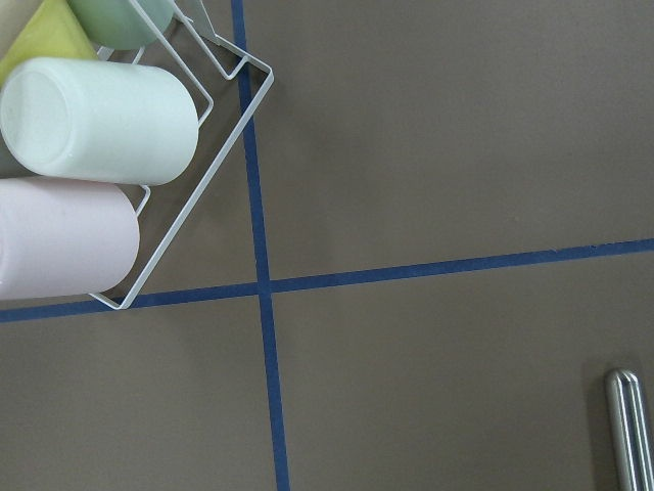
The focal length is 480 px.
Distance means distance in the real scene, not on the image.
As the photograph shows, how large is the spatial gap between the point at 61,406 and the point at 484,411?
0.33 m

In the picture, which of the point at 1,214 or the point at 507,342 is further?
the point at 507,342

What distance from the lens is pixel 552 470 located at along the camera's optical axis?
0.36 meters

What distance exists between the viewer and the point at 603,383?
0.37m

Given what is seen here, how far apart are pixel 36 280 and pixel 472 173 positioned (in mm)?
312

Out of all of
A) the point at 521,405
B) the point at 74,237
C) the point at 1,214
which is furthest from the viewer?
the point at 521,405

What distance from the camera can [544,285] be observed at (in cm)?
37.6

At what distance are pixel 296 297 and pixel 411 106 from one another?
0.596 feet

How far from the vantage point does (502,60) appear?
1.293 ft

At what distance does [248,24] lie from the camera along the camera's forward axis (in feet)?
1.31

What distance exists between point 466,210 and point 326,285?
128 mm

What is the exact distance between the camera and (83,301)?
1.243 ft

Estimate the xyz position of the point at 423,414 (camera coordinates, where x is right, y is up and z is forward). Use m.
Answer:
(0.074, -0.129, 0.368)

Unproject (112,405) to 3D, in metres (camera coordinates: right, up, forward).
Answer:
(-0.168, -0.123, 0.372)

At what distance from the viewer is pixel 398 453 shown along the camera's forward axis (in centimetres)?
36.6

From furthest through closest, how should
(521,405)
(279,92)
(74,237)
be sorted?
1. (279,92)
2. (521,405)
3. (74,237)

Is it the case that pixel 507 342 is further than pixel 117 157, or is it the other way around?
pixel 507 342

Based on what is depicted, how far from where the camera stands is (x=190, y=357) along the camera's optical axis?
0.37 metres

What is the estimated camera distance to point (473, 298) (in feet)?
1.23

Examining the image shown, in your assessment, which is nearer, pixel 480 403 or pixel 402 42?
pixel 480 403

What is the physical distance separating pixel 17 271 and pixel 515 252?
33.5 centimetres

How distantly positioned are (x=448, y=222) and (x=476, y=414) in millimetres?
151

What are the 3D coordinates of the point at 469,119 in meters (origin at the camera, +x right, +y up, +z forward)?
(0.116, 0.106, 0.390)
